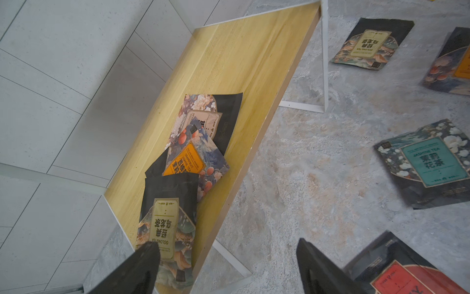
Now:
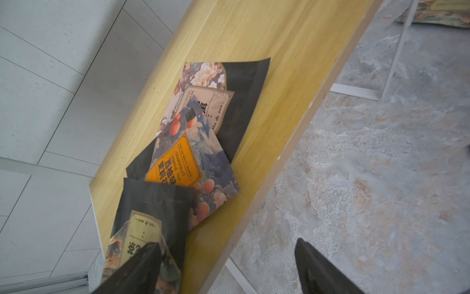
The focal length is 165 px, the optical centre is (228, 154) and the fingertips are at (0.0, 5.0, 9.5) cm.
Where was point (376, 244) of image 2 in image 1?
[322, 218]
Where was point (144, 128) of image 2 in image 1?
[154, 143]
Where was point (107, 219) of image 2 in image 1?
[129, 214]
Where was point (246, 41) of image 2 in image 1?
[227, 80]
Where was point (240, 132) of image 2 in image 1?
[227, 136]
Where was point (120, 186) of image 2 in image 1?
[140, 186]
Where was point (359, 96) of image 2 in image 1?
[309, 114]
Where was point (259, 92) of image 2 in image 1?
[237, 112]
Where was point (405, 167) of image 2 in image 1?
[338, 163]
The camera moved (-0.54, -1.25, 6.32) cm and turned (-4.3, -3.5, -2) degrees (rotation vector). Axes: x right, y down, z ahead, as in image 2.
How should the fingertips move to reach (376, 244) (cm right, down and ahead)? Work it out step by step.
In image 1: (322, 218)
Lens distortion: small
Corrected for the turn = (322, 218) rotated by (4.3, 3.5, 2) degrees = (331, 210)
Parallax in x = 331 − 376 = -45 px
Pixels from centre = 331 − 228 = 103 px
Depth = (focal length × move right − pixels from centre × move ahead) ÷ parallax = (165 × (-0.54) − 103 × 6.32) ÷ (-45) = (-89.1 − 650.96) ÷ (-45) = -740.06 ÷ (-45) = 16.4 cm
Right of the camera ≈ 14.8 cm
Down from the camera ≈ 8.4 cm
From the fingertips = (right, down, depth) − fingertips = (14.8, 8.4, 16.4) − (0.0, 5.0, 9.5) = (14.8, 3.4, 6.9) cm
Between the fingers? no
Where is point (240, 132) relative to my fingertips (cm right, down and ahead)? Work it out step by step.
In image 1: (227, 136)
Lens distortion: small
Corrected for the turn = (227, 136) rotated by (4.3, 3.5, 2) degrees = (238, 123)
Parallax in y = 123 − 132 = -9 px, too small to triangulate
Estimated depth ≈ 8.9 cm
Right of the camera = (x − centre x) × depth ÷ focal length = (240 − 228) × 8.9 ÷ 165 = 0.6 cm
Down from the camera = (y − centre y) × depth ÷ focal length = (132 − 154) × 8.9 ÷ 165 = -1.2 cm
From the fingertips = (right, down, depth) − fingertips = (0.6, -1.2, 8.9) − (0.0, 5.0, 9.5) = (0.6, -6.2, -0.6) cm
Between the fingers? no
